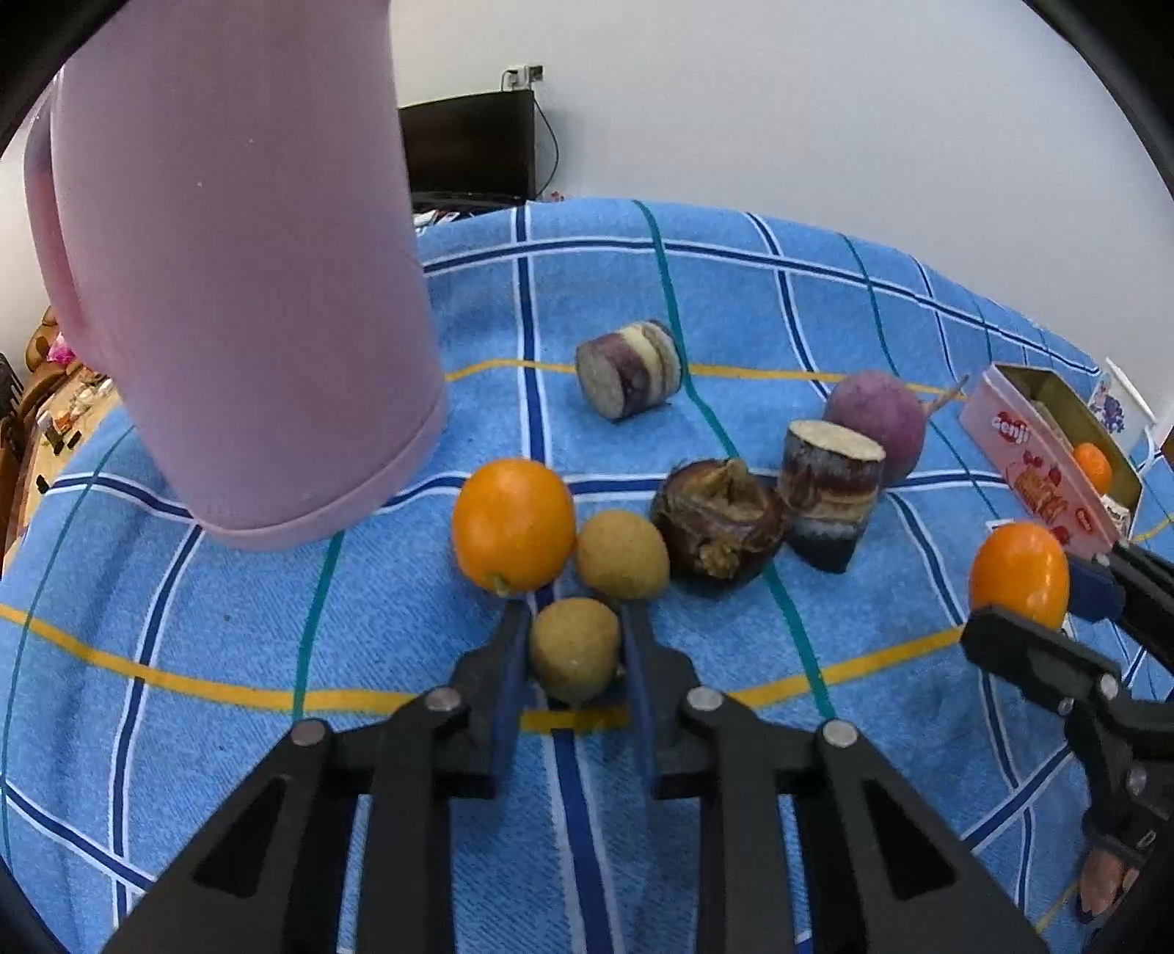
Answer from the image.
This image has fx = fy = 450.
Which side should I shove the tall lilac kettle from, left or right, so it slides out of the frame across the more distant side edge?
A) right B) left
B) left
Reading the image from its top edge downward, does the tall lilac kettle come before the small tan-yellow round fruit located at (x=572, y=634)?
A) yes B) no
A) yes
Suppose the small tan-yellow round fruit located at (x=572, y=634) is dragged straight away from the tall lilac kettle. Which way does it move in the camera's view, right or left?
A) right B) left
A) right
